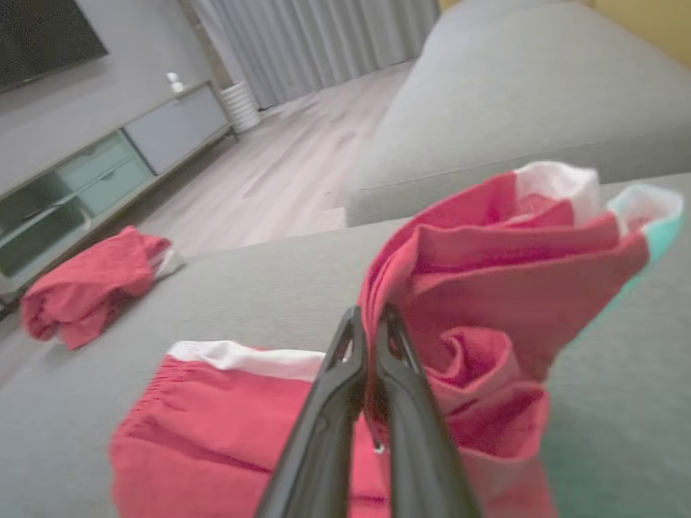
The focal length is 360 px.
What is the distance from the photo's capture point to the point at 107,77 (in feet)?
8.408

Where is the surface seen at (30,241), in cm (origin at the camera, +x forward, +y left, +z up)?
(187.7, 160.8, 8.9)

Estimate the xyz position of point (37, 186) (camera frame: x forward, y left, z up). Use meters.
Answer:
(1.928, 1.599, 0.375)

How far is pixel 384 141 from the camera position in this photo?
66.5 centimetres

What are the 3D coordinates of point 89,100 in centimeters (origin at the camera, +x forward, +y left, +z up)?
(243.7, 165.7, 102.7)

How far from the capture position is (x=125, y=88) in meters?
2.680

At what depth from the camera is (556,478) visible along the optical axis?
0.138 m

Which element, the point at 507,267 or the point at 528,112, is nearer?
the point at 507,267

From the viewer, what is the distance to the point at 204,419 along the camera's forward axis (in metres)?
0.184

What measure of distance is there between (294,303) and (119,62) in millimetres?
3141

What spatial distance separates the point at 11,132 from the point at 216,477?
2.682 metres

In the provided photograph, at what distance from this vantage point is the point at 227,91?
318.2 centimetres

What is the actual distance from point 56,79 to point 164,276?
101.18 inches

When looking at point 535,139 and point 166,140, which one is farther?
point 166,140

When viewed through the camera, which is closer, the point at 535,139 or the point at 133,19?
the point at 535,139

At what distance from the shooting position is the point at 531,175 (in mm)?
114

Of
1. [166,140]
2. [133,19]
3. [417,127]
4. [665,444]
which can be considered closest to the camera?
[665,444]

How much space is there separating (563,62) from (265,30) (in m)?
3.667

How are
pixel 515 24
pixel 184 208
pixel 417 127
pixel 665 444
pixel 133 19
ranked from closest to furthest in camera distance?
pixel 665 444 → pixel 417 127 → pixel 515 24 → pixel 184 208 → pixel 133 19

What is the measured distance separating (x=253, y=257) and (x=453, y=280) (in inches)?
14.57

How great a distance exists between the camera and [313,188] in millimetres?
1648

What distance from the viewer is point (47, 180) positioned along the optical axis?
1.909 meters

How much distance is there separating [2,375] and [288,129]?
7.349 ft
